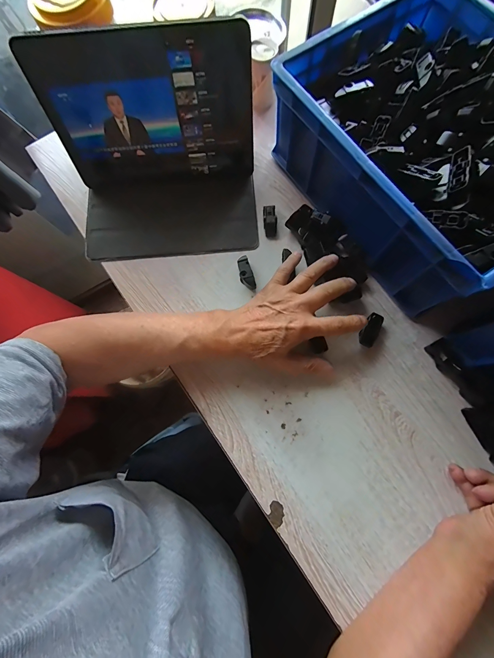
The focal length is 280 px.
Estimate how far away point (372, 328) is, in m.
0.36
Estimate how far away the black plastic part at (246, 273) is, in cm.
39.2
